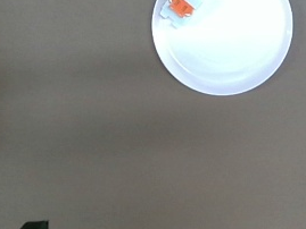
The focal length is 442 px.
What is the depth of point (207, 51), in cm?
59.8
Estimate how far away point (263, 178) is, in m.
0.623
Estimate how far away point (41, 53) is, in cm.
60.8
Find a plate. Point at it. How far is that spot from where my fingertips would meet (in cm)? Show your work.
Where the fingertips would meet: at (179, 228), depth ≈ 16.4 cm
Plate: at (240, 39), depth ≈ 59.4 cm
Ahead = object depth - fingertip depth = 59.4 - 16.4 = 43.0 cm
Right of the fingertips ≈ 5.3 cm
Down from the fingertips ≈ -9.9 cm
Straight-line distance = √(ahead² + right² + down²) = √(43.0² + 5.3² + (-9.9)²) = 44.4 cm
